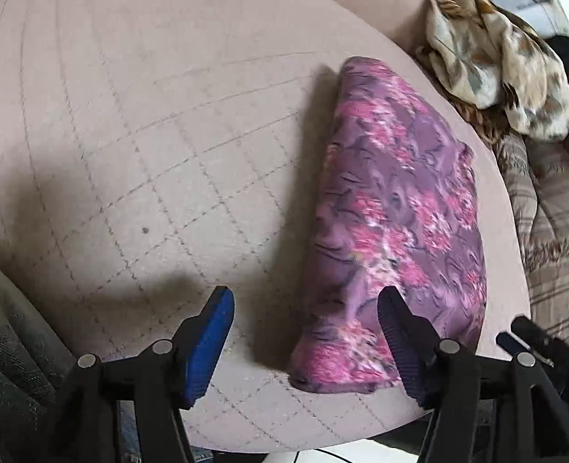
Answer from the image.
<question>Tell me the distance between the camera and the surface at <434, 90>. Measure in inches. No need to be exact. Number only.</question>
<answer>19</answer>
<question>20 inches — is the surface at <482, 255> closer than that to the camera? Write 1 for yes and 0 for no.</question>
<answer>1</answer>
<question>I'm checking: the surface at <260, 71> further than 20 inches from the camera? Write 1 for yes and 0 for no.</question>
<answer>0</answer>
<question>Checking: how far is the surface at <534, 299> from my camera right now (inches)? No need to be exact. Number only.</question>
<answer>16</answer>
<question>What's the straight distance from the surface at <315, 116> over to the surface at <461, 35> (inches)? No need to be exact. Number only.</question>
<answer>21</answer>
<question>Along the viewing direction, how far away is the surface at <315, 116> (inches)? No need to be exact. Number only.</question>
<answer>9</answer>
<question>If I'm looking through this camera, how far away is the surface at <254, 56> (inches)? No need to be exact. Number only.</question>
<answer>9</answer>
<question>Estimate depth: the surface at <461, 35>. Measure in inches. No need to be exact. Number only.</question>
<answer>16</answer>
